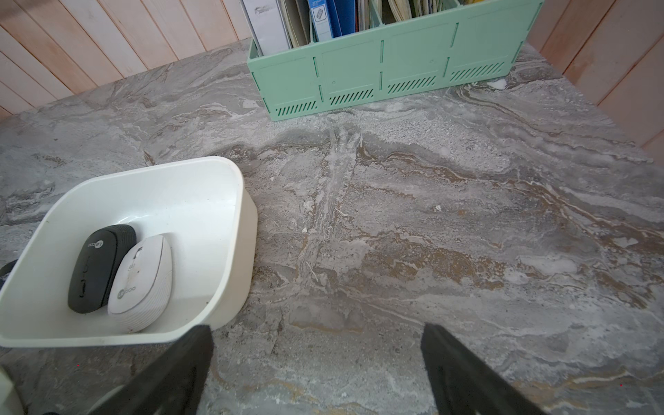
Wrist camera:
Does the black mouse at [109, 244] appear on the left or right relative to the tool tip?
Left

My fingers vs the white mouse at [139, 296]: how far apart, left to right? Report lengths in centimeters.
18 centimeters to the left

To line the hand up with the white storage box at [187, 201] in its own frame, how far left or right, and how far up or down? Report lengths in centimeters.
17 centimeters to the left; 4 centimeters down

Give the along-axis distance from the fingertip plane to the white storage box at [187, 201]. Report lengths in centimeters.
21 centimeters

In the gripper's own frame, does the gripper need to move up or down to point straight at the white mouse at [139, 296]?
Down

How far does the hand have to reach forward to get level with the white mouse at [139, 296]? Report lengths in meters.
0.10 meters

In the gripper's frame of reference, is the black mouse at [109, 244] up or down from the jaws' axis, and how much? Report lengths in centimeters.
7 centimeters down

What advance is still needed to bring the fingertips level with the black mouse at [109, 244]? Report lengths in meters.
0.16 meters

